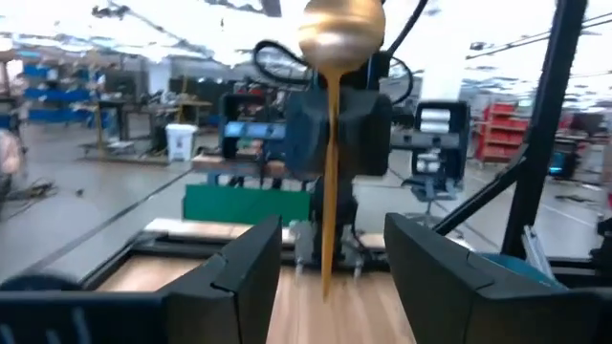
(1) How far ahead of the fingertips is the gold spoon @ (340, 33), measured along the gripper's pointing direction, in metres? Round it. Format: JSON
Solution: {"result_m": 0.09}
